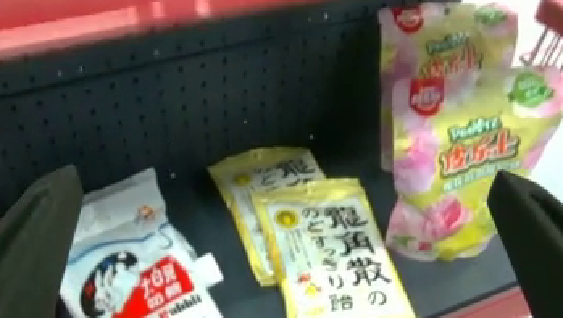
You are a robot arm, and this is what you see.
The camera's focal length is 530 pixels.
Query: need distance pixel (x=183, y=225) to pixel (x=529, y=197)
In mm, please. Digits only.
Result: 512
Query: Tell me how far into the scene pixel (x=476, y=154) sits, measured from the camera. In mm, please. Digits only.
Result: 526
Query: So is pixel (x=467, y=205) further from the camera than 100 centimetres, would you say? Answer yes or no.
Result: no
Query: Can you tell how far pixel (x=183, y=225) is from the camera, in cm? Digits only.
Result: 59.8
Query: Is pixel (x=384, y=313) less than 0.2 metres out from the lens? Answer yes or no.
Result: no
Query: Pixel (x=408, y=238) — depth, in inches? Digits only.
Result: 22.6
